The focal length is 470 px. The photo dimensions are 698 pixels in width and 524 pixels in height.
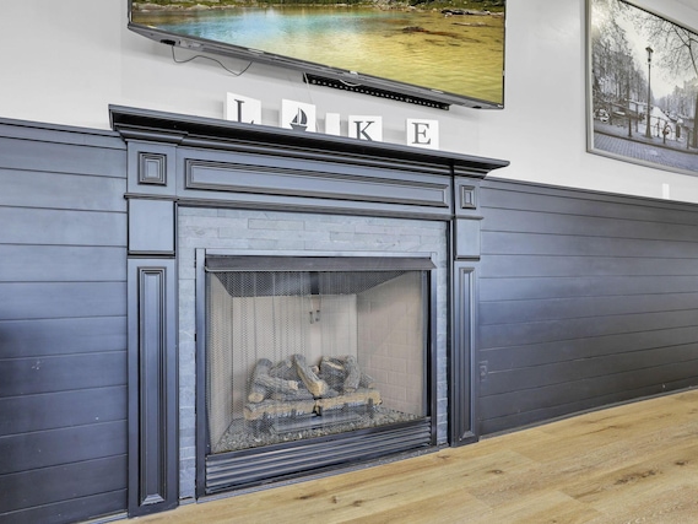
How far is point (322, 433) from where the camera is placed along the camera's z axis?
2142mm

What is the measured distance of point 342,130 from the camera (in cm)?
223

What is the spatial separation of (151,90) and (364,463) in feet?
6.08

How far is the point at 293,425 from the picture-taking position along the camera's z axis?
210cm

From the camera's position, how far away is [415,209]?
233 cm

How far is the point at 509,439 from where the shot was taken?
2.56m

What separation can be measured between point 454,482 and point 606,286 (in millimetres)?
1801

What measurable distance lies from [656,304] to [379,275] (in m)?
2.30

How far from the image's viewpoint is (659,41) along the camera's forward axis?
343cm

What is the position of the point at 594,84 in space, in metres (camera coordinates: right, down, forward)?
(1.60, -1.16, 3.09)

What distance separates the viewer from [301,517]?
173cm

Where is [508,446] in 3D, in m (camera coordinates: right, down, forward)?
(0.83, 0.96, 2.47)

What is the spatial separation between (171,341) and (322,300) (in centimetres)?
68

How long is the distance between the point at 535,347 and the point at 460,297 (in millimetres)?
689

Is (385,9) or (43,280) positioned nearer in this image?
(43,280)

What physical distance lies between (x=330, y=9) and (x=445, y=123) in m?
0.85

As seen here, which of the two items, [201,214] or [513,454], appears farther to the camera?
[513,454]

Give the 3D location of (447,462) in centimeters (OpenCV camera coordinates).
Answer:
(47, 95, 225)

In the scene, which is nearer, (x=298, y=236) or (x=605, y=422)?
(x=298, y=236)

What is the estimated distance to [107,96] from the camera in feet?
5.83

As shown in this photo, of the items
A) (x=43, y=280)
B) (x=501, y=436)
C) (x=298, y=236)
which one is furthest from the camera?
(x=501, y=436)

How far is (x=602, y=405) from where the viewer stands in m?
3.09

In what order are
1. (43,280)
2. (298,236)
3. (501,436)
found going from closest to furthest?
(43,280)
(298,236)
(501,436)
